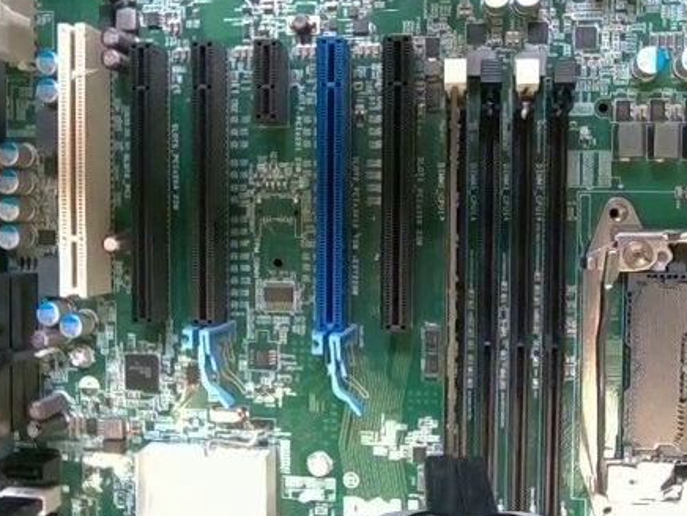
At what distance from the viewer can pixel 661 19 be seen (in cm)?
17.7

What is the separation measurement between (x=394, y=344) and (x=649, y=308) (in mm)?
80

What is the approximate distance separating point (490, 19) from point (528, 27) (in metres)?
0.012

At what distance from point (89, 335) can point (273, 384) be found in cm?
6.6

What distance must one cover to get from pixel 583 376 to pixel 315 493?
95 mm

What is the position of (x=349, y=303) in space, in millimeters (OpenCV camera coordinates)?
(2, 15, 202)

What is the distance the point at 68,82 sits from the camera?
200 millimetres

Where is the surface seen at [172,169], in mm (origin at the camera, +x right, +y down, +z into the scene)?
(-56, -29, 211)

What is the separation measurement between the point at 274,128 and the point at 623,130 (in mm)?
109

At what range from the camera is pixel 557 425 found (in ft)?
0.620

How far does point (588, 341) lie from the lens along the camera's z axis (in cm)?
18.7

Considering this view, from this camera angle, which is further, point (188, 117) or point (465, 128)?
point (188, 117)

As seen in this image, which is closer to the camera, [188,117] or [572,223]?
[572,223]

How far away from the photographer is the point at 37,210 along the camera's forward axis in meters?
0.221

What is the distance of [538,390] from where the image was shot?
190 mm

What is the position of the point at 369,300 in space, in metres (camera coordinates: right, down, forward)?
(0.009, 0.014, 0.201)

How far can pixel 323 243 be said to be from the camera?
195mm

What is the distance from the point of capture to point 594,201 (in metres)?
0.185

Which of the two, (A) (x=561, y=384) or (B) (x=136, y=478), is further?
(B) (x=136, y=478)

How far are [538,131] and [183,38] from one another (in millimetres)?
120

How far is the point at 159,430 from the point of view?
0.716 ft
